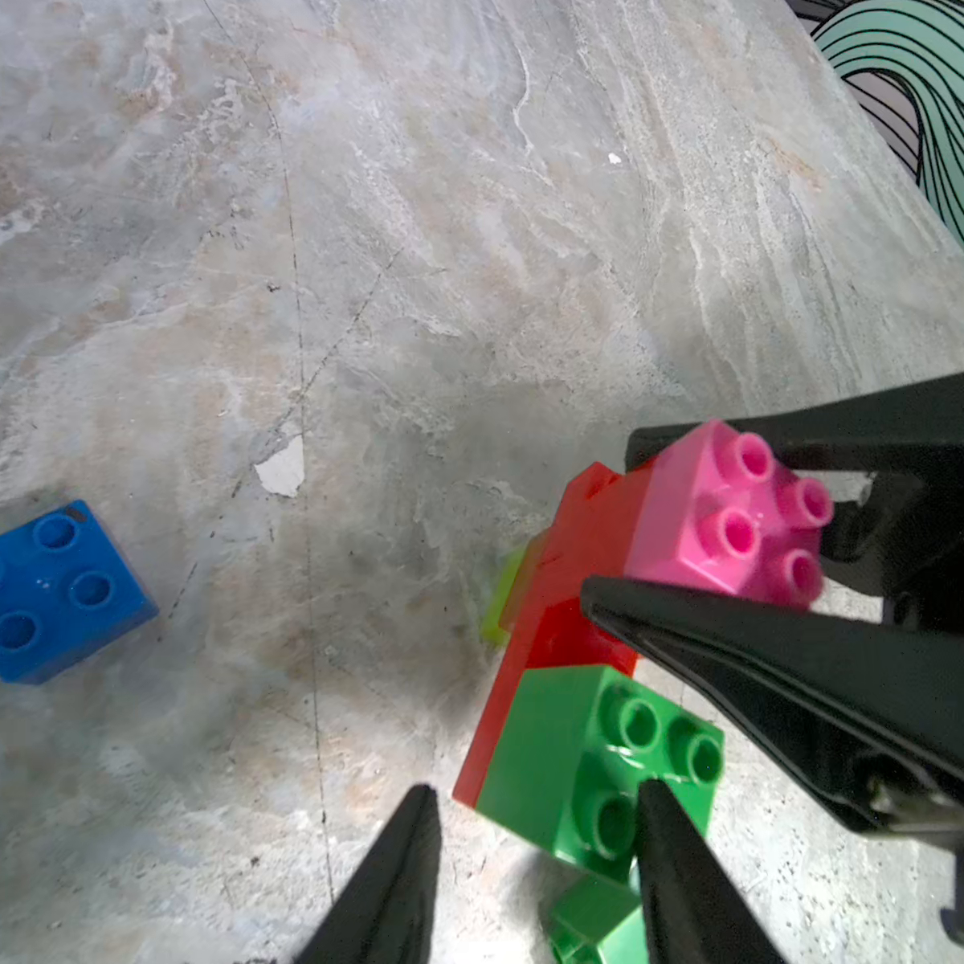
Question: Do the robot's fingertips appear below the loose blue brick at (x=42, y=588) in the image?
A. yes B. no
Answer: A

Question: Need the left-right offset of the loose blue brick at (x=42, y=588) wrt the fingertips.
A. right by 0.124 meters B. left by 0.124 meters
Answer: B

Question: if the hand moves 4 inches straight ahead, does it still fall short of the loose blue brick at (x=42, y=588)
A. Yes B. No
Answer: B

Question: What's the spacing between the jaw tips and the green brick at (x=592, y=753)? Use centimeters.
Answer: 1.2 centimeters

